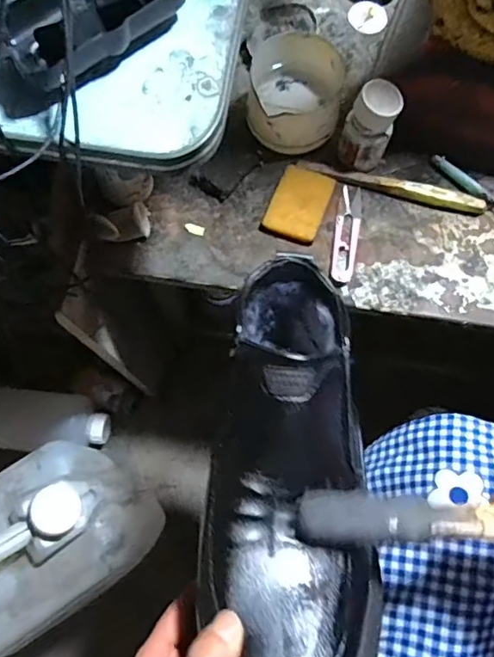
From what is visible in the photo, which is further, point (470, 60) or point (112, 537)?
point (112, 537)

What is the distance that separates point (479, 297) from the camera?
1.544 ft

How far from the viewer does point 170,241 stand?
1.581 feet

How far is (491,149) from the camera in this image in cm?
48.8

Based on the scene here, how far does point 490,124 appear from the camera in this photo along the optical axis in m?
0.469

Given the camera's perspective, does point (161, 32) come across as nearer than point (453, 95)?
Yes

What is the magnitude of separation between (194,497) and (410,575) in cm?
47.4

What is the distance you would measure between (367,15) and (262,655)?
1.894 ft

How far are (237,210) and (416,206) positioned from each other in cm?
17.1

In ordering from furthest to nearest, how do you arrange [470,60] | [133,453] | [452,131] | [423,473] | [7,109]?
[133,453] → [452,131] → [470,60] → [423,473] → [7,109]

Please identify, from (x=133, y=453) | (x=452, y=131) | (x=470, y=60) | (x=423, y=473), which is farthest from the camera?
(x=133, y=453)

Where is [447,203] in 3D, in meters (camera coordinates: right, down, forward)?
(0.187, -0.117, 0.488)

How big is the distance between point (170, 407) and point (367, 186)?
452 mm

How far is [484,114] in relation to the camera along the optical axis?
464mm

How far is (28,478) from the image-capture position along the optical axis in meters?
0.518

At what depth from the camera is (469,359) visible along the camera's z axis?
767mm

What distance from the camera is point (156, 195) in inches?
19.49

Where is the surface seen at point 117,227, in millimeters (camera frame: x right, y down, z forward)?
(-118, -92, 478)

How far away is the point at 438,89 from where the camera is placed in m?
0.460

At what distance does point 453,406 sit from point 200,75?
2.065 feet

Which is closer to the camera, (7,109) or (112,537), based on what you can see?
(7,109)

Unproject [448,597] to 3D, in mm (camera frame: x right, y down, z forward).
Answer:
(130, 174, 337)

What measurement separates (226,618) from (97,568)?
0.944 feet
